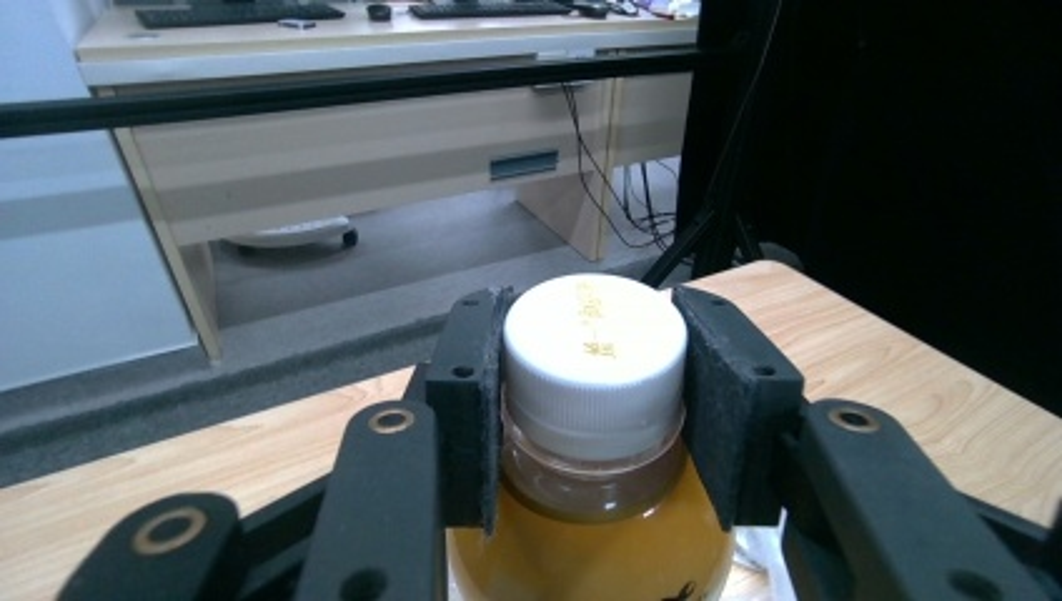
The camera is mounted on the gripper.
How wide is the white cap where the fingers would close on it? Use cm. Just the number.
2.6
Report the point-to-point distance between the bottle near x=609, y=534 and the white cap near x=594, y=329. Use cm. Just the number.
3.0
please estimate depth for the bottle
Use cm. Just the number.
7.8
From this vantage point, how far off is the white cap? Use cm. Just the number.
8.6
